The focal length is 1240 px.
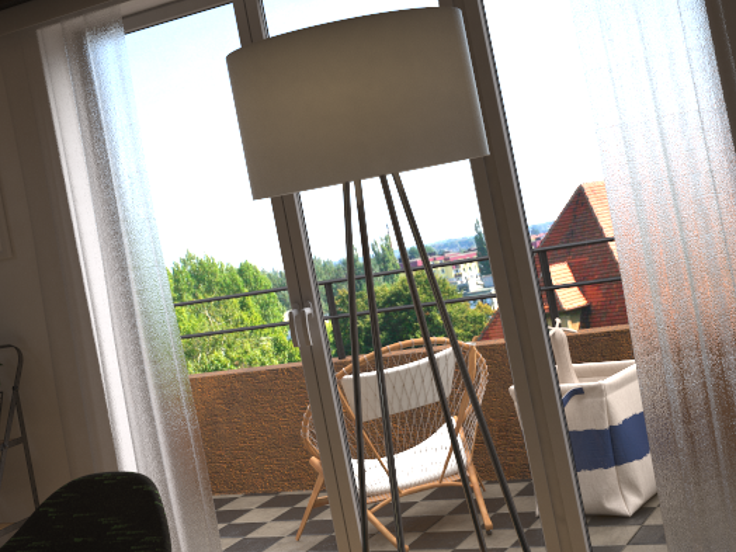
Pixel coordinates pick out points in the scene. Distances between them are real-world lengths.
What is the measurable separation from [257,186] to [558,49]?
1995mm

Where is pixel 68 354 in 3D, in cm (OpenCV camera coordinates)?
(-116, 30, 477)

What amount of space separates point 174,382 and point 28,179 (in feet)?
3.21

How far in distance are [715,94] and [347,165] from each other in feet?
5.78

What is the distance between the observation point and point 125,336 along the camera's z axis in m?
4.57

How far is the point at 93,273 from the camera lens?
4617mm

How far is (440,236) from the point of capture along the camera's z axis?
14.1 feet

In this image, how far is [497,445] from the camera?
432 centimetres

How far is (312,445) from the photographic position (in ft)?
15.2

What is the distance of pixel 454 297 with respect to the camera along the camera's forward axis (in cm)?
431

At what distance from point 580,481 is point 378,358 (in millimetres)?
2081

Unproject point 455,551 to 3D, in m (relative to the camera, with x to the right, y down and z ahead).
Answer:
(0.30, 0.95, 4.45)

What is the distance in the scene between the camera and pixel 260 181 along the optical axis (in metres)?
2.27

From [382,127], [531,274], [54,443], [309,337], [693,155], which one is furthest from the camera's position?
[54,443]

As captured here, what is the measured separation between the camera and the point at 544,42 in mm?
4032

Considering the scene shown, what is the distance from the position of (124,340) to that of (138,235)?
393 mm

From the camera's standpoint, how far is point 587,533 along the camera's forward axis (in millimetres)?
4227

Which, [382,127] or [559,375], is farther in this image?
[559,375]

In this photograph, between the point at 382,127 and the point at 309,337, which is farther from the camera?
the point at 309,337

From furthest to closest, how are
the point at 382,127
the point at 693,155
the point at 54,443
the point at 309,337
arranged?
the point at 54,443 > the point at 309,337 > the point at 693,155 > the point at 382,127

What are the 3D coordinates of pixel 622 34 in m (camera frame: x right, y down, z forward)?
(0.74, -0.70, 3.64)

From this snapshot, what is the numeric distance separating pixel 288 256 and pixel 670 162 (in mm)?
1512

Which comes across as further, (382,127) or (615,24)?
(615,24)
